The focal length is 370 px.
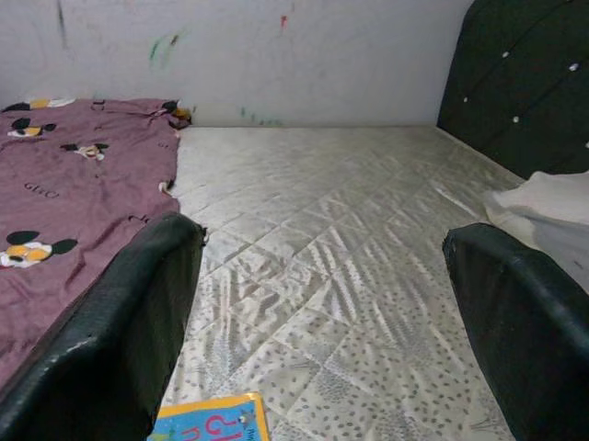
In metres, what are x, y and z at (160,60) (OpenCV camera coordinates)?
(-0.462, -0.544, 1.287)

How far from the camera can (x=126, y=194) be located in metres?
0.901

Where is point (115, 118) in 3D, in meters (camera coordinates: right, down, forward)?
(-0.596, -0.333, 1.244)

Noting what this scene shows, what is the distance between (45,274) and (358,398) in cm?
56.0

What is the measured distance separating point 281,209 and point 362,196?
242mm

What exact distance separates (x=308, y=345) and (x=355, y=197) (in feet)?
1.726

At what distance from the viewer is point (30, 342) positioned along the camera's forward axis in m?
0.465

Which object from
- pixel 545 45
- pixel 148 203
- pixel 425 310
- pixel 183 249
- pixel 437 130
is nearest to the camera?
pixel 183 249

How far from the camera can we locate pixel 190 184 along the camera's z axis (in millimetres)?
1009

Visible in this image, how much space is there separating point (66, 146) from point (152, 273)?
1.198 m

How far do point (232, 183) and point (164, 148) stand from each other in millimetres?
286

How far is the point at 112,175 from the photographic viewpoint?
0.974m

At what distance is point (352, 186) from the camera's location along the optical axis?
107.3 cm

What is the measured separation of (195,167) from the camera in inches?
43.37

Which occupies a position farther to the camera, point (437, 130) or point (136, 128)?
point (437, 130)

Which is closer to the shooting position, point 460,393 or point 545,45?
point 460,393

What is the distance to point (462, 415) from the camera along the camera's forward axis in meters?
0.503

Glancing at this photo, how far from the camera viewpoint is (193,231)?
0.091 meters

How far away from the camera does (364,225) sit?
899mm

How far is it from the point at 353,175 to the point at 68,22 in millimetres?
1019

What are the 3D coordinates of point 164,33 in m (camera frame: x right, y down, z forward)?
(-0.437, -0.619, 1.250)

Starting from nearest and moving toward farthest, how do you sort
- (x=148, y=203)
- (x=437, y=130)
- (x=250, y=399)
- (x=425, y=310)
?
(x=250, y=399), (x=425, y=310), (x=148, y=203), (x=437, y=130)

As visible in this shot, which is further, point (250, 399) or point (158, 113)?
point (158, 113)
